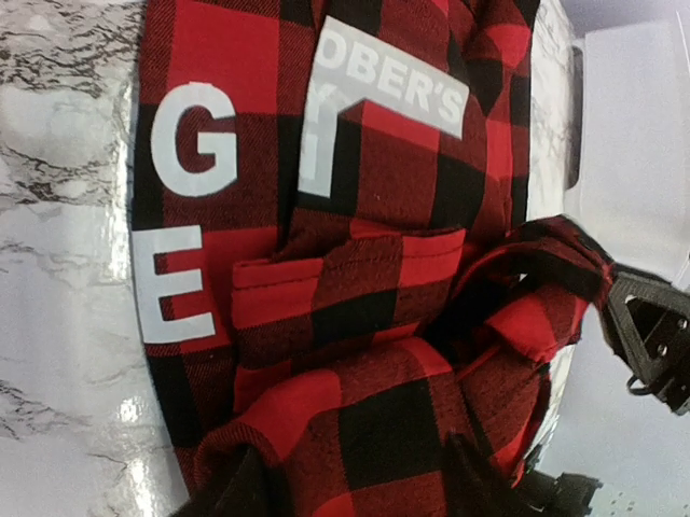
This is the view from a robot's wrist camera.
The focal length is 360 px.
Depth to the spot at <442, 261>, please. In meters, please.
Around 0.150 m.
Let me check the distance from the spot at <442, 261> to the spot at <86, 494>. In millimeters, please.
Just about 172 mm.
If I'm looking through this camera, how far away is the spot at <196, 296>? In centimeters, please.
Somewhere near 10.8 cm.
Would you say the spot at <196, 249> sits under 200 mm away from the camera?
Yes.
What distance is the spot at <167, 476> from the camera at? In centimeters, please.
About 11.4 cm.
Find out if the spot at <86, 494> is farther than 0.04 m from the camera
Yes.
